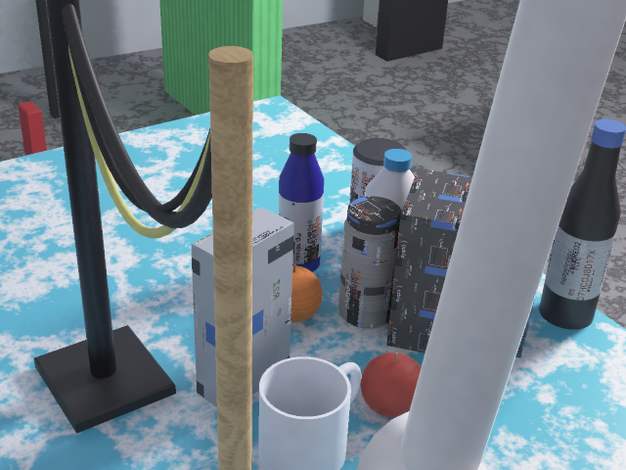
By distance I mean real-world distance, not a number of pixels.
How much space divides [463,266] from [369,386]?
320 millimetres

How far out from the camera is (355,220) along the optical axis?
91.6 cm

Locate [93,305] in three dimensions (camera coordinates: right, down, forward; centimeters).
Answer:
(-20.0, 6.4, 83.1)

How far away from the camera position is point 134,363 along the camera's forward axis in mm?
899

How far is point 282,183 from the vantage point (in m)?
1.012

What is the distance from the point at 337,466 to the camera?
80.6 cm

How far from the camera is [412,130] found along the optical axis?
9.928 ft

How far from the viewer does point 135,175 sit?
667 mm

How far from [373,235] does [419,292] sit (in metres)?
0.073

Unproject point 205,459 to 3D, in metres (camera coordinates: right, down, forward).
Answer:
(-0.096, 0.201, 0.817)

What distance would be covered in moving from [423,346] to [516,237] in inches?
17.09

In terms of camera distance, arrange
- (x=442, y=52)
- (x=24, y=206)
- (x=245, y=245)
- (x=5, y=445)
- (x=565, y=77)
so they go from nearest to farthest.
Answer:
(x=565, y=77) → (x=245, y=245) → (x=5, y=445) → (x=24, y=206) → (x=442, y=52)

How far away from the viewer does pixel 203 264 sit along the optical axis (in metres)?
0.793

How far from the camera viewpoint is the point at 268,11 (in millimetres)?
2574

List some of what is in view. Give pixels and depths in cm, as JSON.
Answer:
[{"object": "box", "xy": [424, 255], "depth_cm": 89.0}, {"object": "jar", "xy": [369, 261], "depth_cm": 93.0}]

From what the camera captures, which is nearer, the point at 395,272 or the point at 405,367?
the point at 405,367

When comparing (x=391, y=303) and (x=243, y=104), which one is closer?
(x=243, y=104)

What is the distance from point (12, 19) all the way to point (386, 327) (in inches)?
104.17
